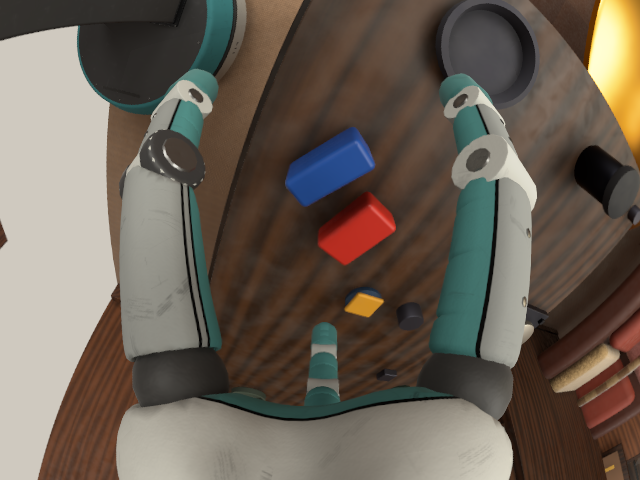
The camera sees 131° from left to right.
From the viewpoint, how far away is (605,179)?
184 millimetres

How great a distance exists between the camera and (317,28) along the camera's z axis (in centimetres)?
17.7

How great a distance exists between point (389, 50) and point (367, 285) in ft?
0.900

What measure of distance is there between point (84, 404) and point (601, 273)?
3.852 metres

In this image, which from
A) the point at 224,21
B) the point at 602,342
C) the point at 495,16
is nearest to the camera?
the point at 495,16

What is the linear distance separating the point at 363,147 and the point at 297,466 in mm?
204

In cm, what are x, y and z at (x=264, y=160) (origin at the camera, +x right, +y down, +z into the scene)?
(-5.2, -7.5, 25.3)

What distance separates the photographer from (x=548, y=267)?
1.106 feet

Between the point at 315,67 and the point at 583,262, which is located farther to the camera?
the point at 583,262

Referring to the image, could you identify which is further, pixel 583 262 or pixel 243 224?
pixel 583 262

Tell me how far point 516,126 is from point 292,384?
2.079ft

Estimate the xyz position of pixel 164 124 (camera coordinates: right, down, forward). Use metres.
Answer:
(-0.042, -0.031, 0.063)

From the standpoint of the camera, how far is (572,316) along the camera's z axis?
6.149ft

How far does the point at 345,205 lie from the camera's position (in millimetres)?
283

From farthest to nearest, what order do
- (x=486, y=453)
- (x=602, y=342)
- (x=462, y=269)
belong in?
(x=602, y=342)
(x=462, y=269)
(x=486, y=453)

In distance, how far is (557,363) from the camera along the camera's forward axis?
1.328m

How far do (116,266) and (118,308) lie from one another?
1.009 ft

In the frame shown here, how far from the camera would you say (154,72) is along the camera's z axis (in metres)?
0.622

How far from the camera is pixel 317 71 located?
0.201m

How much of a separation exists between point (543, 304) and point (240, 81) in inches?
43.63

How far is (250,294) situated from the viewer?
377mm

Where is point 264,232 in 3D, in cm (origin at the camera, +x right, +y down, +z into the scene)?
(-6.2, -0.8, 30.8)
